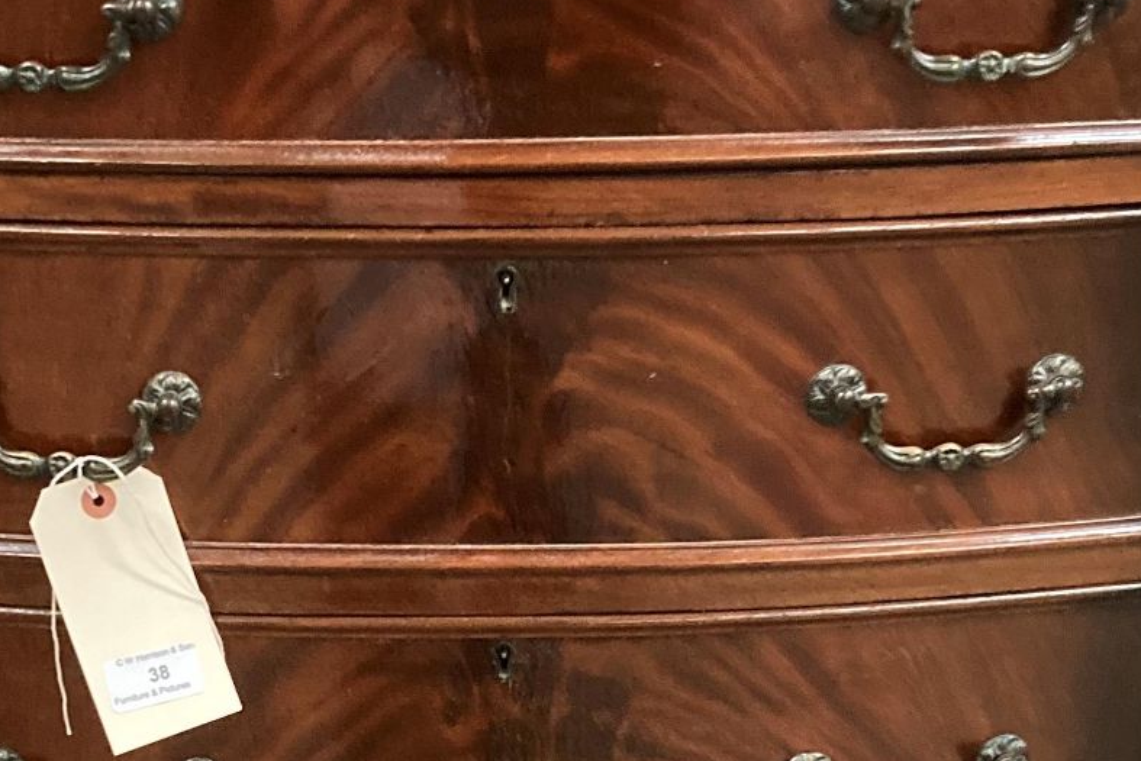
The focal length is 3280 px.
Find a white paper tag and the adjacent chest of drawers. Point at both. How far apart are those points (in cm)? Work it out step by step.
White paper tag: at (131, 609), depth ≈ 141.4 cm
Adjacent chest of drawers: at (529, 550), depth ≈ 141.9 cm
Gap in the image plane ≈ 17.4 cm
Depth gap = 141.9 − 141.4 = 0.5 cm
Straight-line distance = √(gap in the image plane² + depth gap²) = √(17.4² + 0.5²) = 17.4 cm
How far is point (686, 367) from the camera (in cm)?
138.8
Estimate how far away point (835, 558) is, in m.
1.423
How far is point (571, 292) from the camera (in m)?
1.369
